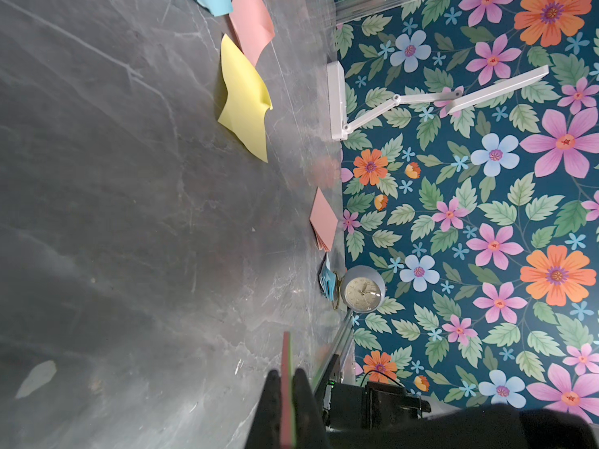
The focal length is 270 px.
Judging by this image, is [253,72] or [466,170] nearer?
[253,72]

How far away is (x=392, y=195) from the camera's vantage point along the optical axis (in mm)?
704

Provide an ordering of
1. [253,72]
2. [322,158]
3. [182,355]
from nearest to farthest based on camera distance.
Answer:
[182,355] < [253,72] < [322,158]

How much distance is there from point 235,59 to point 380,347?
2.392 feet

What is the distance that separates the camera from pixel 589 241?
57.2 centimetres

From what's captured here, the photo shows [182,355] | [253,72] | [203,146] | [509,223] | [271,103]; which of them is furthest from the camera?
[509,223]

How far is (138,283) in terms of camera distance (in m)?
0.141

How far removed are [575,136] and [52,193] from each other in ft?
2.713

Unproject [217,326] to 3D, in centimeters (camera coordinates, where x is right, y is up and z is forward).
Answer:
(-6.2, -7.2, 20.1)

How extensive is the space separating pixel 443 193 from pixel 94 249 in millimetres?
703

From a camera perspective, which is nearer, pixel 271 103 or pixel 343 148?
pixel 271 103

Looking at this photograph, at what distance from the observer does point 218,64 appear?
0.709 feet

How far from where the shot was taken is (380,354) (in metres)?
0.739

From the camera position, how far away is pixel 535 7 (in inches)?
22.93

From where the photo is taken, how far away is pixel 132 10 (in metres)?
0.145

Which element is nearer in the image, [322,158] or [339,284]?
[322,158]

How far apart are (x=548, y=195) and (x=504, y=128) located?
0.534ft

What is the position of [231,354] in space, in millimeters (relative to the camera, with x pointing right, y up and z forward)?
(-55, -99, 216)

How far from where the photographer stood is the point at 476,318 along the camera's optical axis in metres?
0.652

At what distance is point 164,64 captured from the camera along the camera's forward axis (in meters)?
0.164

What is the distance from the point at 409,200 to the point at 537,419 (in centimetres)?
63.0

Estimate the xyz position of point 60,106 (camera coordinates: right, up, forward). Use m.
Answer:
(-0.100, 0.046, 0.111)

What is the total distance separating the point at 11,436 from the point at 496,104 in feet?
2.687
